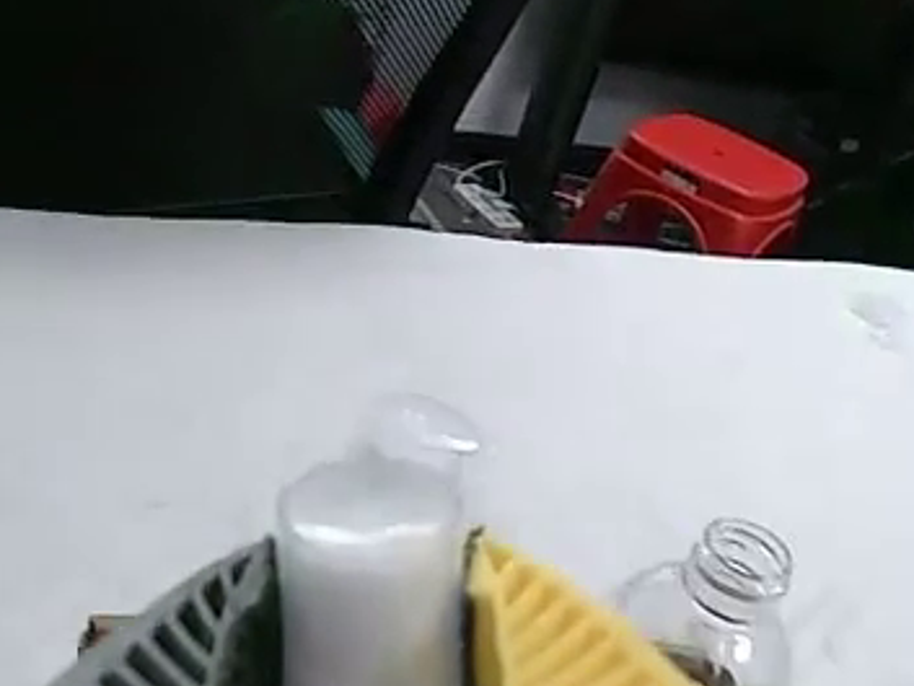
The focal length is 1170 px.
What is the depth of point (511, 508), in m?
0.405
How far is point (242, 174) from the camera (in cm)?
66.4
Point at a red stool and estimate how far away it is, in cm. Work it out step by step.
Pixel: (682, 166)
Opposite edges: (600, 174), (803, 194)
Apparent size = √((803 - 600)² + (194 - 174)²) = 204 px
Actual size ≈ 29.3 cm
Distance = focal length × actual size / apparent size = 1170 × 29.3 / 204 = 168.0 cm
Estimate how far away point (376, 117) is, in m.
0.671
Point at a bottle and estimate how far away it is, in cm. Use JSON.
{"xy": [705, 607], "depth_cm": 23.5}
